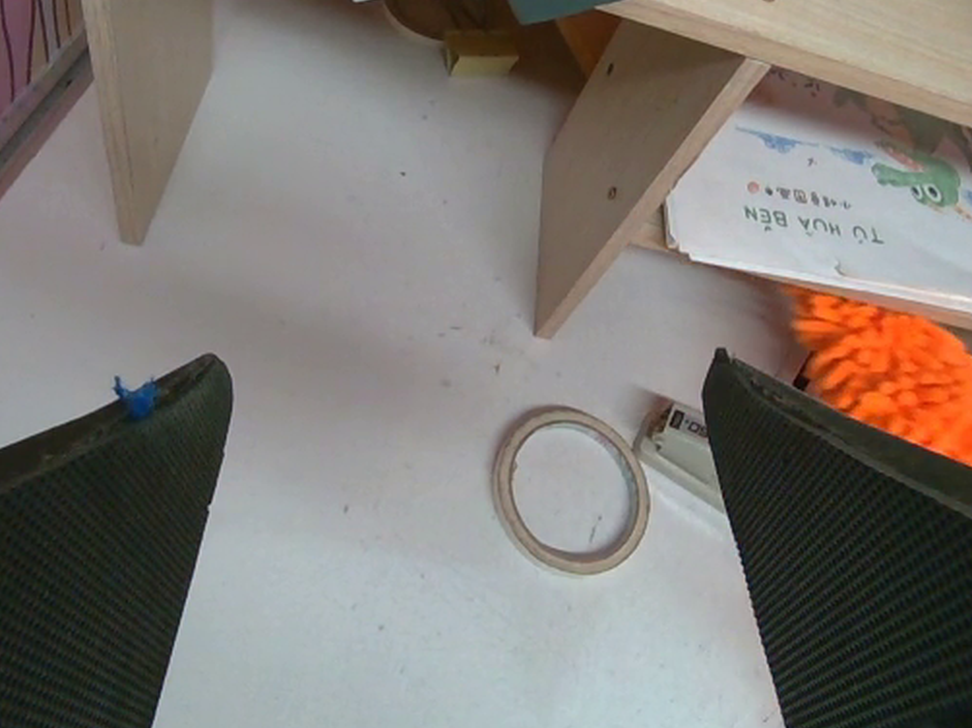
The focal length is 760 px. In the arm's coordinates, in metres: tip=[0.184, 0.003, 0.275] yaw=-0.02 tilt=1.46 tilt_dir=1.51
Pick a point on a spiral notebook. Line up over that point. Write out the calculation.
Spiral notebook: at (829, 184)
Where the gripper would land: (310, 610)
Error right in the image ≈ 0.252 m
Error up in the image ≈ 0.211 m
Image right, in the arm's axes = (cos(yaw), sin(yaw)) = (cos(-0.02), sin(-0.02)) = (1.000, -0.020)
Image up, in the arm's axes = (-sin(yaw), cos(yaw)) = (0.020, 1.000)
Move = error right × image right + error up × image up = 0.252 × (1.000, -0.020) + 0.211 × (0.020, 1.000) = (0.256, 0.206) m
Goal = tip + move = (0.184, 0.003) + (0.256, 0.206) = (0.440, 0.209) m
Length of the move = √(0.256² + 0.206²) = 0.329 m
Already lined up (within 0.02 m)? 0.329 ≥ 0.02, so no
